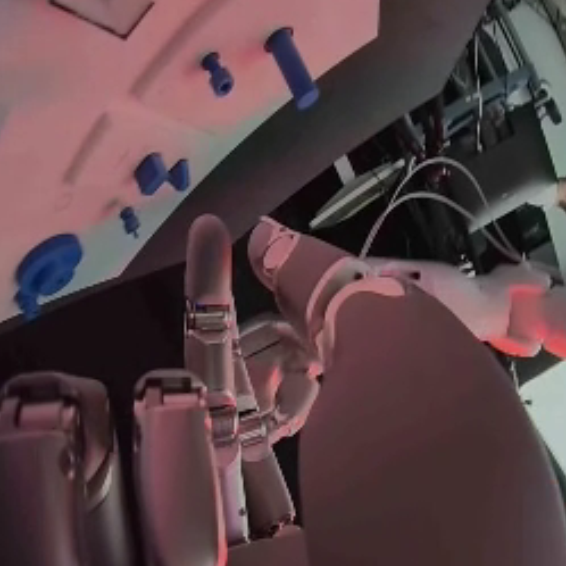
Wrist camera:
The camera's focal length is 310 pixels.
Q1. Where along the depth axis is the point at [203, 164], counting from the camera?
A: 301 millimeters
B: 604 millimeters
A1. A: 301 millimeters

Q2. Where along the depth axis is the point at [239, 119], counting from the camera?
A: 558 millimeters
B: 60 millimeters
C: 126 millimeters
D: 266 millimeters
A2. D: 266 millimeters

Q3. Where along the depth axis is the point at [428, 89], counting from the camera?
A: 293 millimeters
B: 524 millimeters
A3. B: 524 millimeters

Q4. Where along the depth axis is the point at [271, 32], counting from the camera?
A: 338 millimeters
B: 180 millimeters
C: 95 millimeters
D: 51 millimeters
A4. B: 180 millimeters

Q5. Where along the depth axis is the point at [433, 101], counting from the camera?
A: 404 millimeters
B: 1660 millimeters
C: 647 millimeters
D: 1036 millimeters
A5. C: 647 millimeters

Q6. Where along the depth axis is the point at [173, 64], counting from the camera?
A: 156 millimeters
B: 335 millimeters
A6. A: 156 millimeters

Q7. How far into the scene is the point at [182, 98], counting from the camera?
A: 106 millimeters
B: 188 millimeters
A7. B: 188 millimeters

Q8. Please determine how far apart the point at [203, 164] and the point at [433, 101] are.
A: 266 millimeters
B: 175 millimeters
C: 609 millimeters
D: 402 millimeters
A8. C: 609 millimeters

